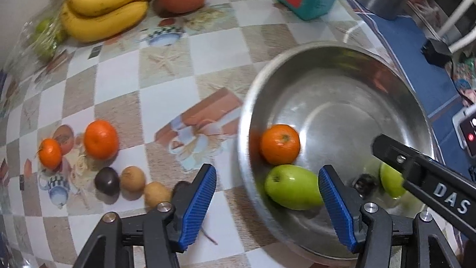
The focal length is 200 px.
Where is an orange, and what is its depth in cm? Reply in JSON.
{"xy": [281, 141], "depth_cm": 16.5}
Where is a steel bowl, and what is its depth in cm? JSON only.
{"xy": [335, 92], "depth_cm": 22.7}
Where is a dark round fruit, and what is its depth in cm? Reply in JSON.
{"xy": [106, 180], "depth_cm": 13.5}
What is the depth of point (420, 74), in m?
0.278
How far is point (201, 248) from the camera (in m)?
0.145
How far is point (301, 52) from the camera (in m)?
0.201
